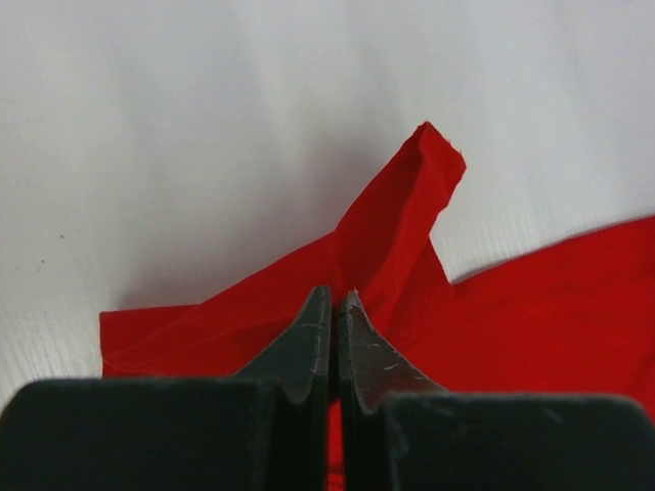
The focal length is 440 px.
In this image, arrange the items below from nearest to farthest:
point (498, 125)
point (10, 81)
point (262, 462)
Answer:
point (262, 462) < point (10, 81) < point (498, 125)

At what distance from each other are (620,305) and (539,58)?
0.538 feet

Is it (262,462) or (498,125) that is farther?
(498,125)

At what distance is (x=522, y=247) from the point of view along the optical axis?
0.26 meters

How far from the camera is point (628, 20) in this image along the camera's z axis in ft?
0.92

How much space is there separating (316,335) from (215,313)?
0.402 feet

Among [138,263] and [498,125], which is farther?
[498,125]

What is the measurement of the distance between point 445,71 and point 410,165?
9.2 centimetres

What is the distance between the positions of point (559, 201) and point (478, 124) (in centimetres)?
7.1

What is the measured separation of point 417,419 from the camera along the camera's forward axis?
0.103ft

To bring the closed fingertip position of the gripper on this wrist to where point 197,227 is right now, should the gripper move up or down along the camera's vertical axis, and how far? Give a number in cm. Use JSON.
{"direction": "up", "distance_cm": 2.8}

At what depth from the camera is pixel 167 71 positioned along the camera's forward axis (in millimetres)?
219

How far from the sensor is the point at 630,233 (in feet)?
0.92

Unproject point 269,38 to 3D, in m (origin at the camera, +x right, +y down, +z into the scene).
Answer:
(-0.030, -0.108, 0.230)

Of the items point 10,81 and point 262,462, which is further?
point 10,81

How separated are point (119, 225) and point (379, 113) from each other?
14.7 centimetres

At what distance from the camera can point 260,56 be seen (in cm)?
22.9

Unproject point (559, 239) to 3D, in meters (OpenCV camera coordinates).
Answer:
(0.144, -0.004, 0.270)

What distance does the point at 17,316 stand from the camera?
0.675 ft

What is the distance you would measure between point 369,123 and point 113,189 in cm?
13.6

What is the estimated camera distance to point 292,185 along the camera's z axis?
0.23 meters

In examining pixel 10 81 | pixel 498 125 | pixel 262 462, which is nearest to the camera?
pixel 262 462

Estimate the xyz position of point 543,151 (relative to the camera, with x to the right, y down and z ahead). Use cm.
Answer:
(13.3, -5.7, 26.7)

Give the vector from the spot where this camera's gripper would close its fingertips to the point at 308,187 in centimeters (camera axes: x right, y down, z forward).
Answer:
(-1.2, -5.0, 8.6)

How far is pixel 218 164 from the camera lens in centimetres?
22.5

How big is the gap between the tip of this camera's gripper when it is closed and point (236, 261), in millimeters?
93

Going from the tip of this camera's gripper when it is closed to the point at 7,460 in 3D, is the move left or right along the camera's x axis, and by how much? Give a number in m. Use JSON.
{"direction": "left", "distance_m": 0.024}
